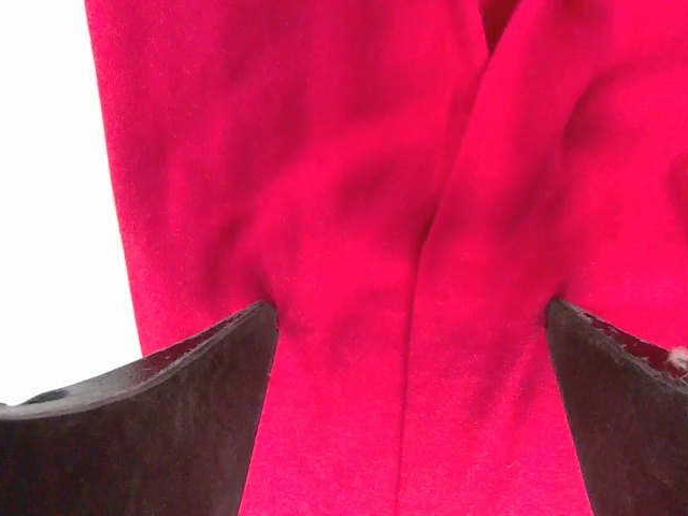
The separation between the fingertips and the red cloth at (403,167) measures 4.7cm.
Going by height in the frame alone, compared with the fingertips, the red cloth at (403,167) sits higher.
